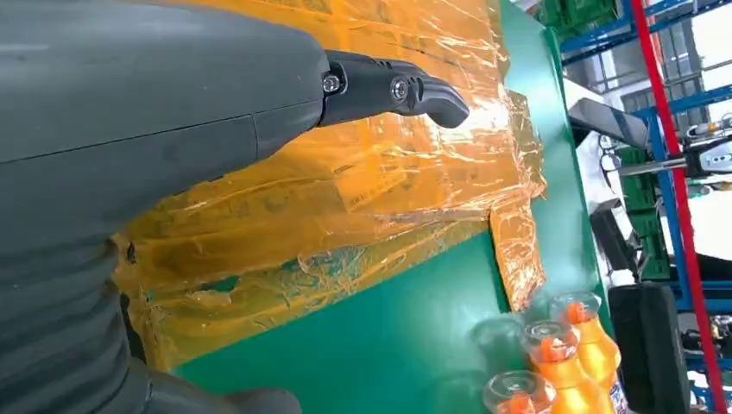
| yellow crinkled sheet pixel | (x=345, y=172) |
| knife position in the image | knife not found |
